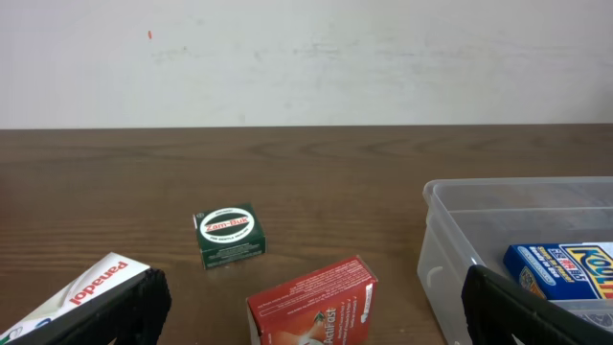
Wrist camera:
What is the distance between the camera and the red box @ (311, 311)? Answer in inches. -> Looks like 7.7 in.
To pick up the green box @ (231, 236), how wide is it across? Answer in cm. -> Something like 6.3 cm.
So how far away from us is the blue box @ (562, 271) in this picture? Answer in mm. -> About 273 mm.
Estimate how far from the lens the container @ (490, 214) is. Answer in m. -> Somewhere near 0.287 m.
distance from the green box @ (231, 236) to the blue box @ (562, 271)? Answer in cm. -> It comes to 30.7 cm.
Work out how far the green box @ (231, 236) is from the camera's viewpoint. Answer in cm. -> It's 31.3 cm away.
